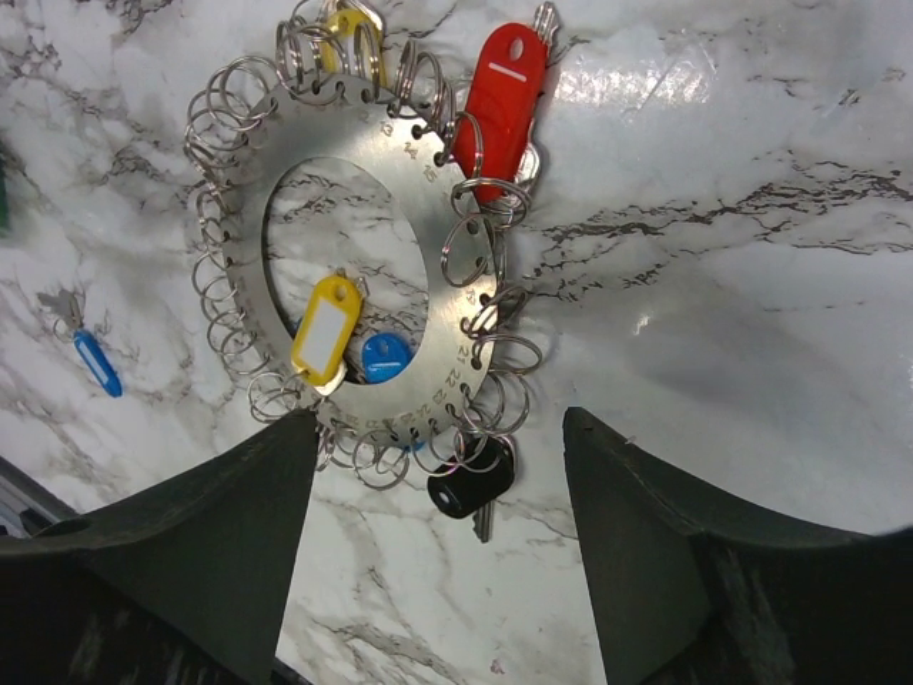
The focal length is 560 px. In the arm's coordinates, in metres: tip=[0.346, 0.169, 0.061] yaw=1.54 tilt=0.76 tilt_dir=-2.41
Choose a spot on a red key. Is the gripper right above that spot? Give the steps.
Red key: at (500, 100)
Spot straight below the gripper: (520, 362)
Offset right in the picture ≈ -0.004 m
Offset up in the picture ≈ 0.080 m
Picture right, in the arm's axes = (cos(yaw), sin(yaw)) = (cos(1.54), sin(1.54)) = (0.031, 1.000)
Picture up, in the arm's axes = (-sin(yaw), cos(yaw)) = (-1.000, 0.031)
Move = offset right × picture right + offset up × picture up = -0.004 × (0.031, 1.000) + 0.080 × (-1.000, 0.031) = (-0.080, -0.002) m
Goal = tip + move = (0.346, 0.169) + (-0.080, -0.002) = (0.266, 0.167) m
Length of the move = √((-0.080)² + (-0.002)²) = 0.080 m
Lined up (within 0.02 m)? 0.080 ≥ 0.02, so no
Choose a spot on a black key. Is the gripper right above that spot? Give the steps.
Black key: at (468, 493)
Spot straight below the gripper: (520, 362)
Offset right in the picture ≈ -0.015 m
Offset up in the picture ≈ -0.052 m
Picture right, in the arm's axes = (cos(yaw), sin(yaw)) = (cos(1.54), sin(1.54)) = (0.031, 1.000)
Picture up, in the arm's axes = (-sin(yaw), cos(yaw)) = (-1.000, 0.031)
Move = offset right × picture right + offset up × picture up = -0.015 × (0.031, 1.000) + (-0.052) × (-1.000, 0.031) = (0.052, -0.017) m
Goal = tip + move = (0.346, 0.169) + (0.052, -0.017) = (0.398, 0.152) m
Length of the move = √(0.052² + (-0.017)²) = 0.055 m
Lined up (within 0.02 m)? 0.055 ≥ 0.02, so no
